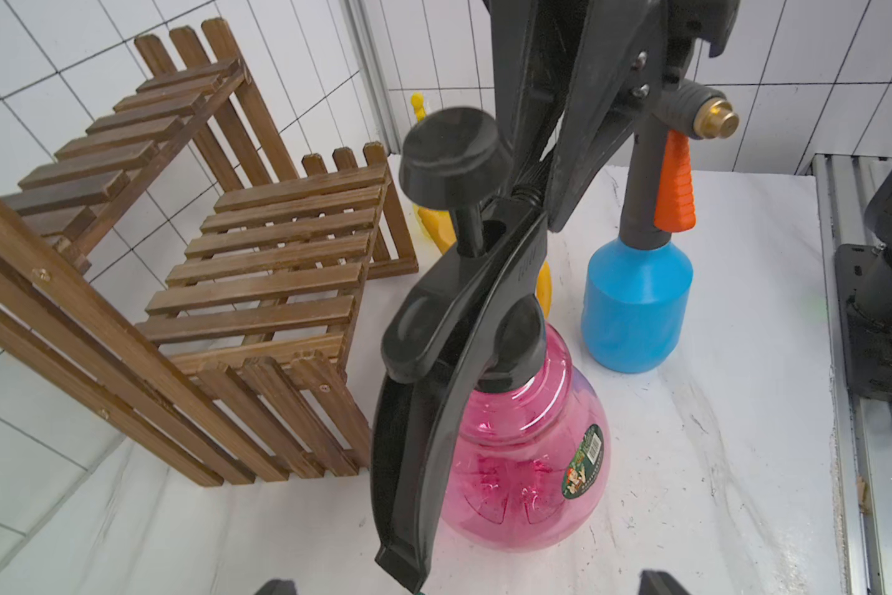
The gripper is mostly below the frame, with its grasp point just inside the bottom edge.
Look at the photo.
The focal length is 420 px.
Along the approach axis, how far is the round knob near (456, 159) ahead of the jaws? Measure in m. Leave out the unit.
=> 0.054
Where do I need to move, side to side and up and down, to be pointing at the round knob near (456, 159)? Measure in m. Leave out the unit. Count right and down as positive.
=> 0.002, -0.081
